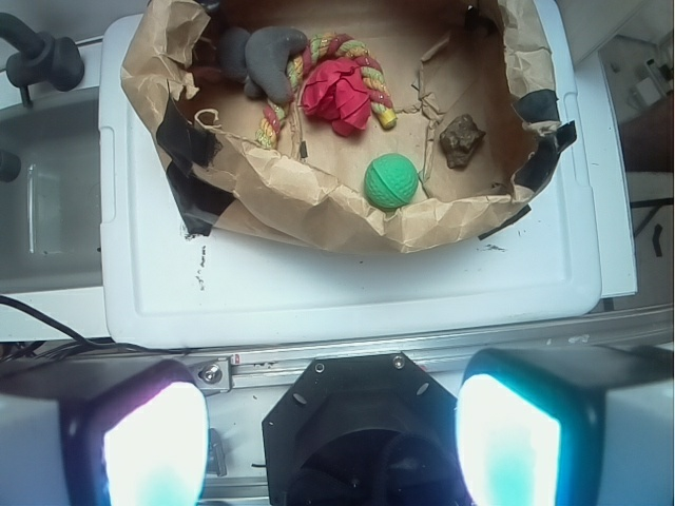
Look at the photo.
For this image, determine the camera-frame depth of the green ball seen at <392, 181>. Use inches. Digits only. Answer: 10.4
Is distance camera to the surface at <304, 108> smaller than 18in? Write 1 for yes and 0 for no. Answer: 1
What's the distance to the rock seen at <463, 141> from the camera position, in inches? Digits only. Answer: 10.5
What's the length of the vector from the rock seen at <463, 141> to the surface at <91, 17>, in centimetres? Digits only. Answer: 35.2
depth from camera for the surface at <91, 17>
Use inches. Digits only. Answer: 11.6
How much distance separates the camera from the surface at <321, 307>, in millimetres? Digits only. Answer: 278
